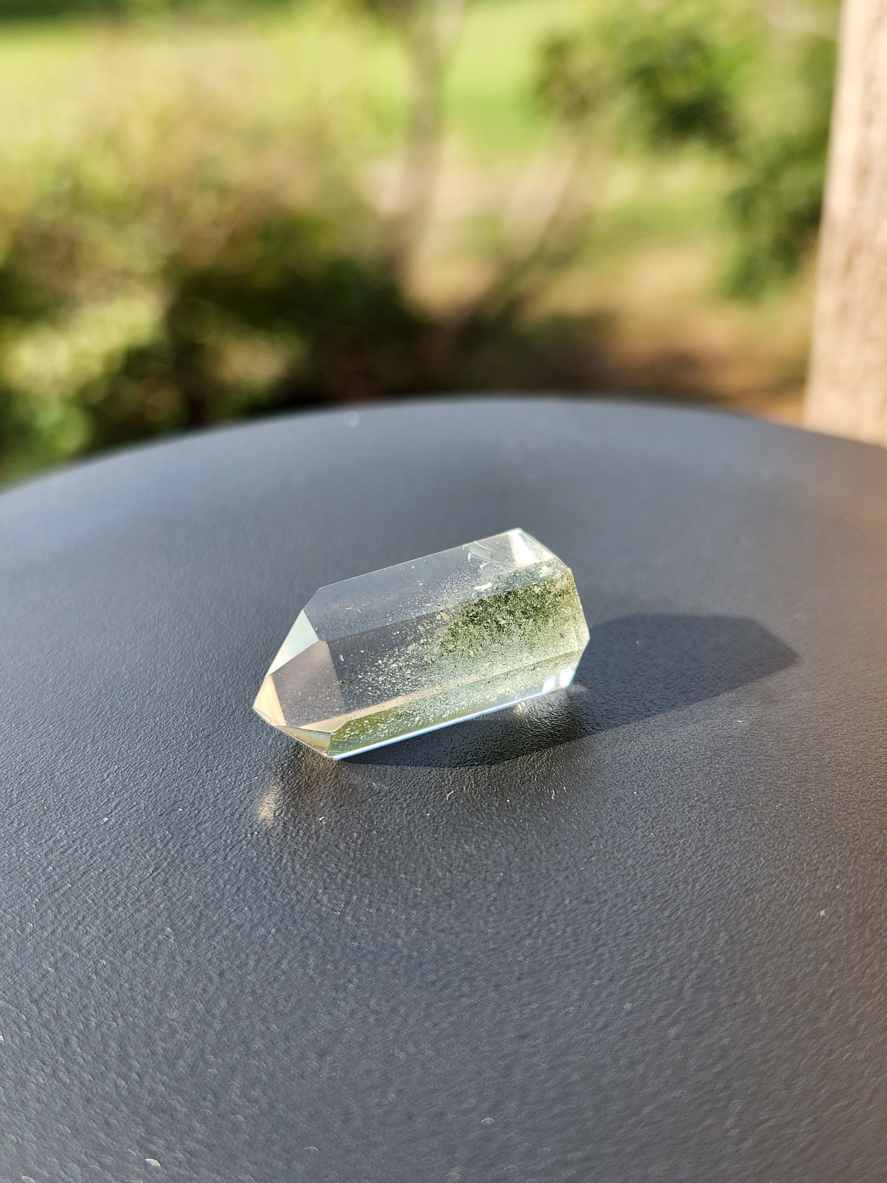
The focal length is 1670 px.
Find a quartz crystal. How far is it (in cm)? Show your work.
Pixel: (425, 646)
Endpoints: (255, 708), (576, 591)
Span in the image = sqrt((576 - 255)^2 + (708 - 591)^2) = 342 px
Physical span ≈ 3.5 cm
Distance = focal length * physical span / span in the image = 1670 * 3.5 / 342 = 17.1 cm
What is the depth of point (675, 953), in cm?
14.6
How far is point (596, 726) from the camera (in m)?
0.172
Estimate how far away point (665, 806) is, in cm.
16.1
